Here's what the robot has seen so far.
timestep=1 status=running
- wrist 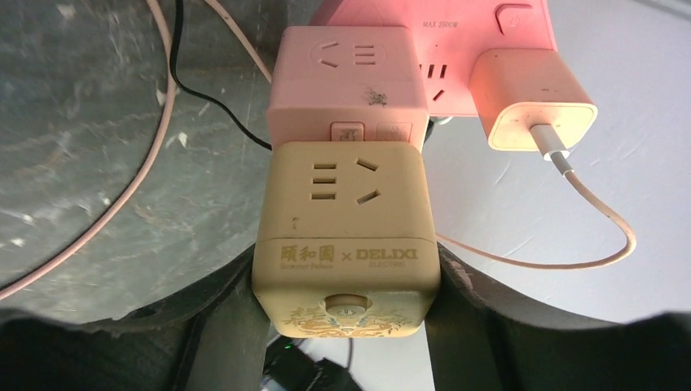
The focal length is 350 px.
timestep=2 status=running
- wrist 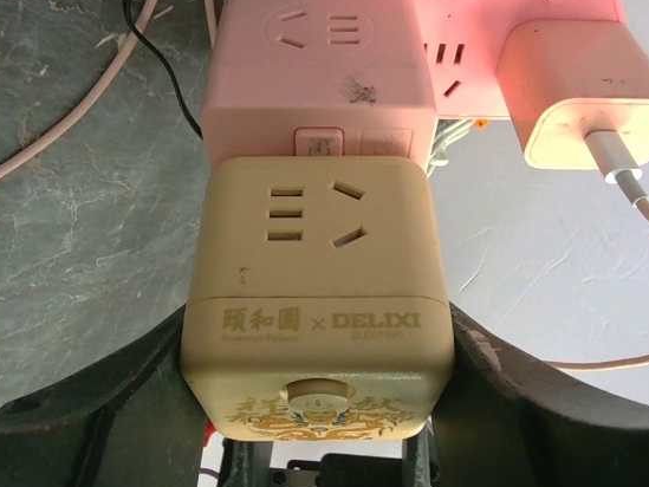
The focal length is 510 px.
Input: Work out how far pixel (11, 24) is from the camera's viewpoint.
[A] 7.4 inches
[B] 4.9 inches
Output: B
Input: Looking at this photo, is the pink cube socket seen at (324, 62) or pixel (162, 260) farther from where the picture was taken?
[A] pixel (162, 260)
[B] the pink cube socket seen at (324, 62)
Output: A
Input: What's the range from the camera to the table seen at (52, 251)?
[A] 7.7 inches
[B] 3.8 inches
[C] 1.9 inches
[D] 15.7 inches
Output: A
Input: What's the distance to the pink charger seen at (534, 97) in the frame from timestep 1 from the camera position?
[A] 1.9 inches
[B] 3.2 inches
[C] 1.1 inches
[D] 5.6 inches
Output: D
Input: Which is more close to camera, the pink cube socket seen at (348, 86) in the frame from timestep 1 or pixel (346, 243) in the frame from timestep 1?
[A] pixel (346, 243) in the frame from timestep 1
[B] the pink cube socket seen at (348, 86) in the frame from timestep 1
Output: A
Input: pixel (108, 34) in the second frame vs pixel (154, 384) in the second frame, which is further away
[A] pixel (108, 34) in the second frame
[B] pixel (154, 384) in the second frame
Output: A
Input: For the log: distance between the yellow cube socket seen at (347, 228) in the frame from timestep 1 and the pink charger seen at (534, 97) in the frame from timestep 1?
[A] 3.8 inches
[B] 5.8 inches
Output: A
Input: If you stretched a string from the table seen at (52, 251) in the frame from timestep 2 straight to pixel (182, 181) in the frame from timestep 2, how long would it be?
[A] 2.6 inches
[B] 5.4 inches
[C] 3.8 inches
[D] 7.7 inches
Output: A
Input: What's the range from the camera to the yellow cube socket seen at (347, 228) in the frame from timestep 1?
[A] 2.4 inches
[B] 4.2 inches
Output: B
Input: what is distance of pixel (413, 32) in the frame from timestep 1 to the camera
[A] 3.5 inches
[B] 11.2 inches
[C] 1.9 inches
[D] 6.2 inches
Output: D
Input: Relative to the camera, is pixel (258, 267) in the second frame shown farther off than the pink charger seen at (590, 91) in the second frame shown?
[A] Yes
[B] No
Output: B
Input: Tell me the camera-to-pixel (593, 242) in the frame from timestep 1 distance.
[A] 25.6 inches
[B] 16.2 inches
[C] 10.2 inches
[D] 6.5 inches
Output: A
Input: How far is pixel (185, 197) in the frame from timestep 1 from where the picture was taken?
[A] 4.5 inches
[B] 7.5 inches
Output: B
